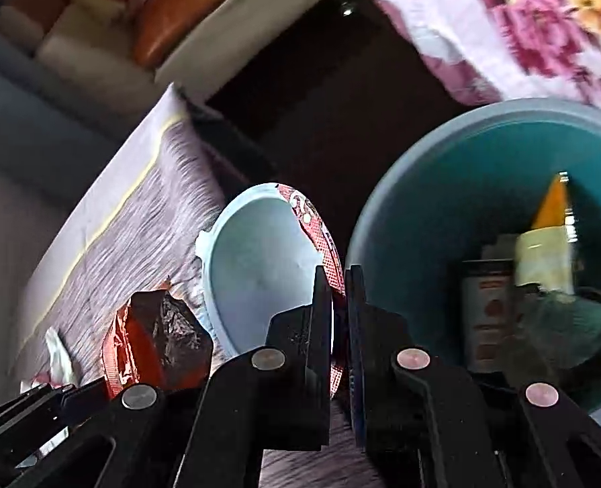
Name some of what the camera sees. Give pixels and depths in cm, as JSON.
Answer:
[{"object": "packet", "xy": [156, 341], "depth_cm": 18.3}, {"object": "pale blue round lid", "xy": [257, 267], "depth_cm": 14.8}, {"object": "bin", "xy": [452, 173], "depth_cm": 31.0}]

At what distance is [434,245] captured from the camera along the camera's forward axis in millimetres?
350

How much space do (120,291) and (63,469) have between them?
364 millimetres

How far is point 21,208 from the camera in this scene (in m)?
0.90

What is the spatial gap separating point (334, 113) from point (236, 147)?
21.09 inches

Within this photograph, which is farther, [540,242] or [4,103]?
[4,103]

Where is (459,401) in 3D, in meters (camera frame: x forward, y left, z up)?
(0.068, -0.028, -0.030)

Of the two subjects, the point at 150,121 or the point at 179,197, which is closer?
the point at 179,197

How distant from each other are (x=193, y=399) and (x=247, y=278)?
7.1 cm

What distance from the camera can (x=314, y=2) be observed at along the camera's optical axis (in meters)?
1.06

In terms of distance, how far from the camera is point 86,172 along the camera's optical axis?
1.03m

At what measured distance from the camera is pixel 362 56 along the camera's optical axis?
1.09 meters

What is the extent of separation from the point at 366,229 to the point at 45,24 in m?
1.25

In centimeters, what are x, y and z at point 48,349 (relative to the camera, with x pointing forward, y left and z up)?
(49.1, 35.3, -16.1)

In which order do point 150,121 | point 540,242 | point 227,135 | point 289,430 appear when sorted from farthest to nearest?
point 227,135
point 150,121
point 540,242
point 289,430

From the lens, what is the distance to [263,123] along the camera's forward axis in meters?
1.24

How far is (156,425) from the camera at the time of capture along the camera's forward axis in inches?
2.73

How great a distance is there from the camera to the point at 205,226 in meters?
0.33
